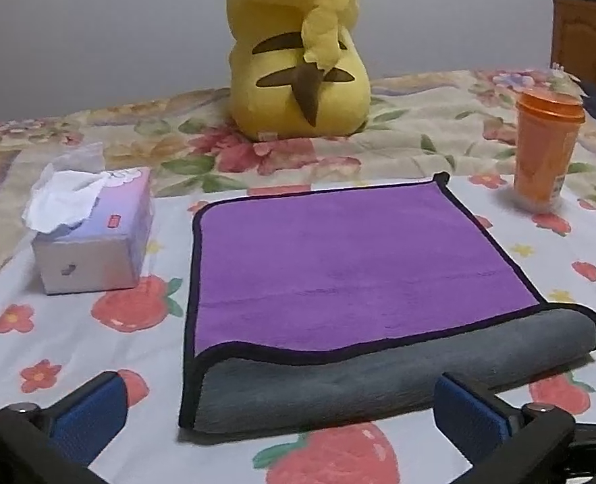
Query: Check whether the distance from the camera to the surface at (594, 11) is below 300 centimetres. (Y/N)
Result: Y.
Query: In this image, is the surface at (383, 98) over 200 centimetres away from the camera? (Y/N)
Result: N.
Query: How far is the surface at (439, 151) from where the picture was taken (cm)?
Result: 75.7 centimetres.
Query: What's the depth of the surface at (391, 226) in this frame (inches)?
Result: 20.0 inches.
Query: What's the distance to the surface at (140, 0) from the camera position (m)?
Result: 1.520 metres.
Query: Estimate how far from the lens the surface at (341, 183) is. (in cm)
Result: 61.3 centimetres.
